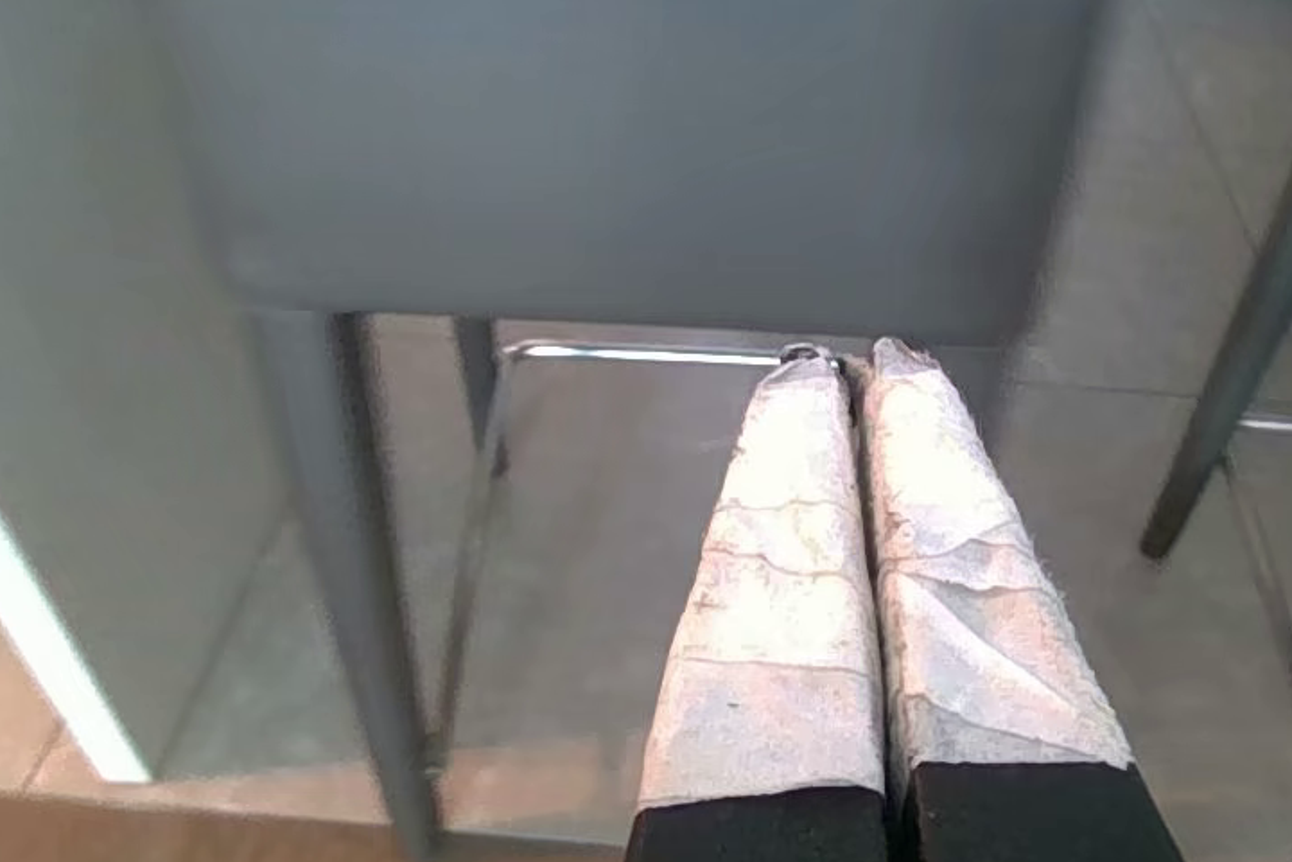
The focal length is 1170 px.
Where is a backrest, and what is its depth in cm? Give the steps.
Position in the image: (625, 51)
Endpoints: (180, 69), (1084, 69)
Size in pixels = 1084 - 180 = 904 px
True size ≈ 33.5 cm
Depth = focal length × true size / size in pixels = 1170 × 33.5 / 904 = 43.4 cm
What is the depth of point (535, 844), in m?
0.890
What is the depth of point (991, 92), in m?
0.430
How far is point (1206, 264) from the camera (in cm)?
148.7
